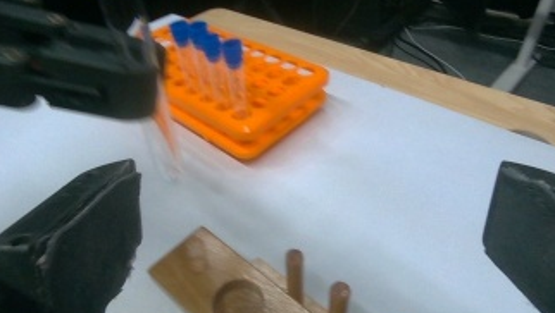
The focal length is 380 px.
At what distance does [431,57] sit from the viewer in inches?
66.70

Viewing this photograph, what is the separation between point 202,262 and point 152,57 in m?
0.10

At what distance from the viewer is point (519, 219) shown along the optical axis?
7.7 centimetres

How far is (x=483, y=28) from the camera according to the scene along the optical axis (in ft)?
6.09

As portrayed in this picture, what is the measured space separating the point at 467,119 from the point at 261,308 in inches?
12.17

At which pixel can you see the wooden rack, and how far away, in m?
[254,306], 0.166 m

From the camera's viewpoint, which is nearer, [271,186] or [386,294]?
[386,294]

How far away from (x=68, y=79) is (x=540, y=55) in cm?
196.8

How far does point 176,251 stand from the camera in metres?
0.18

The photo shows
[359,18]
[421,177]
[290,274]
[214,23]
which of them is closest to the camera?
[290,274]

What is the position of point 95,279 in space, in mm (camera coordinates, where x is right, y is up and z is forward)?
(-34, -23, 70)

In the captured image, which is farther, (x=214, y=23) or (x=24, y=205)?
(x=214, y=23)

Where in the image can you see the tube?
(161, 135)

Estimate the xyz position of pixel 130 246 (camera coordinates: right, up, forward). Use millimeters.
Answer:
(-32, -20, 82)

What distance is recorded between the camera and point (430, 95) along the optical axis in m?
0.45

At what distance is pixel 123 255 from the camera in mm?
79

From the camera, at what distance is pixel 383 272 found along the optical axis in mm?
261

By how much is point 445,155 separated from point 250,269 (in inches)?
9.46

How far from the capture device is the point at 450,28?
1.89 m
